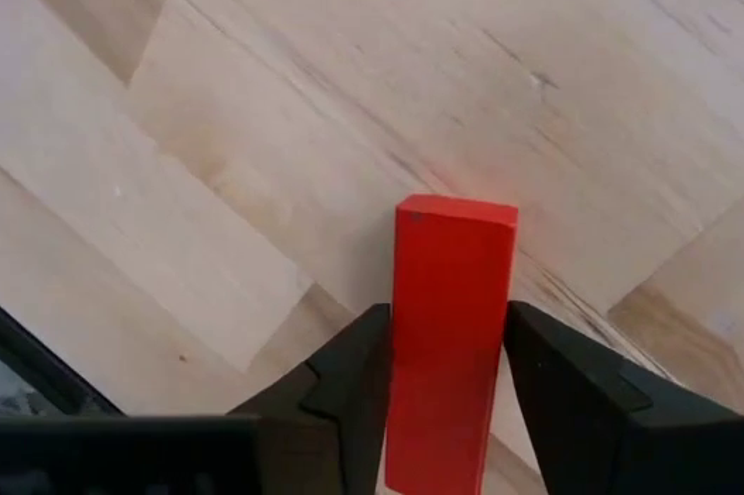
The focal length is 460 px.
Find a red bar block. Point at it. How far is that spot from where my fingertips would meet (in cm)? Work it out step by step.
Where the fingertips would meet: pixel (458, 321), depth ≈ 10.9 cm
Red bar block: pixel (453, 231), depth ≈ 8.5 cm
Forward = object depth − fingertip depth = 8.5 − 10.9 = -2.4 cm
Right of the fingertips ≈ -0.3 cm
Down from the fingertips ≈ -2.1 cm
Total distance = √(forward² + right² + down²) = √((-2.4)² + (-0.3)² + (-2.1)²) = 3.2 cm
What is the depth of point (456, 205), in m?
0.090
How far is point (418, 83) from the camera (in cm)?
8.7
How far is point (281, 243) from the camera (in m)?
0.105
